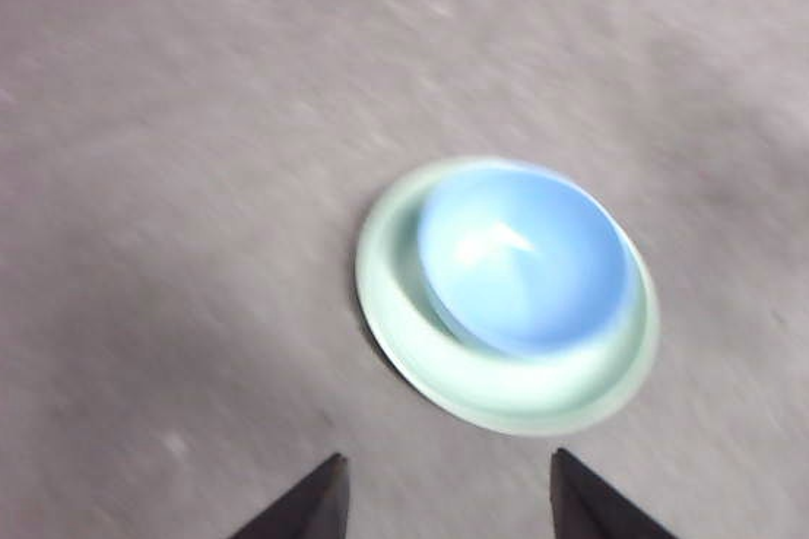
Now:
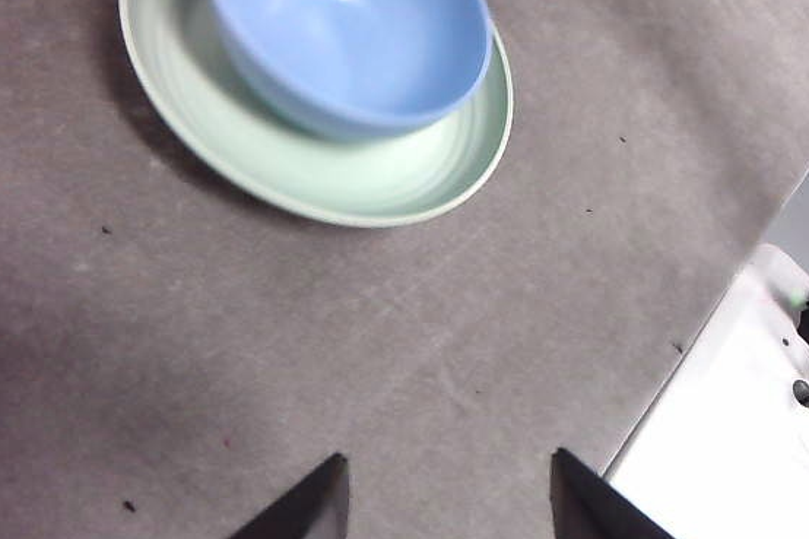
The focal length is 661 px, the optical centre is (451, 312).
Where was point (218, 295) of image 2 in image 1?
[404, 476]
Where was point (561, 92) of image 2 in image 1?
[715, 274]
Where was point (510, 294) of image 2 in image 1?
[654, 478]
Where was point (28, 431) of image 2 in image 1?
out of view
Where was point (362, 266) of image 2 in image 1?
[521, 450]
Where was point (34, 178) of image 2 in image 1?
[282, 379]
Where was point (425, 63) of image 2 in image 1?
[585, 269]
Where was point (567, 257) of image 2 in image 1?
[712, 442]
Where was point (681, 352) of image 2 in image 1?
out of view
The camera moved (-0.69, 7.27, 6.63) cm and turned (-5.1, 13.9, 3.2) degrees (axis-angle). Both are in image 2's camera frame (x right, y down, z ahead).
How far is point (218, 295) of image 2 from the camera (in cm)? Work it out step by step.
Match in image 1: (404, 476)
Lens distortion: small
With the camera's turn undone = (404, 476) rotated by (5.1, -13.9, -3.2) degrees = (247, 428)
Parallax in y = 428 − 295 = 133 px
Pixels from centre = 428 − 312 = 116 px
Depth = (focal length × move down − pixels from centre × move ahead) / parallax = (661 × 7.27 − 116 × 6.63) / 133 = (4805.47 − 769.08) / 133 = 4036.39 / 133 = 30.3 cm
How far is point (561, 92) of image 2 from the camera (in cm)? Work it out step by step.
Match in image 1: (715, 274)
Lens distortion: small
With the camera's turn undone = (715, 274) rotated by (5.1, -13.9, -3.2) degrees = (540, 209)
Parallax in y = 209 − 92 = 117 px
Pixels from centre = 209 − 312 = -103 px
Depth = (focal length × move down − pixels from centre × move ahead) / parallax = (661 × 7.27 − (-103) × 6.63) / 117 = (4805.47 − (-682.89)) / 117 = 5488.36 / 117 = 46.9 cm
